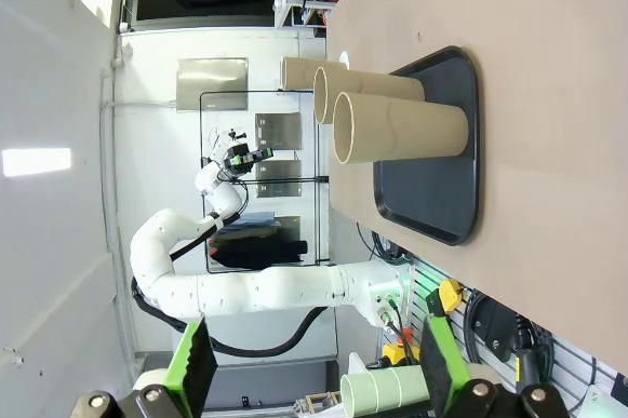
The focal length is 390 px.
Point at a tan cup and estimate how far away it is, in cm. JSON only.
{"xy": [376, 127], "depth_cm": 42.4}
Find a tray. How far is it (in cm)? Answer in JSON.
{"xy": [427, 194], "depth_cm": 57.7}
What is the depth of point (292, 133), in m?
4.22
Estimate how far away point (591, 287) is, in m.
0.28
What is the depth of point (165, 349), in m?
4.37
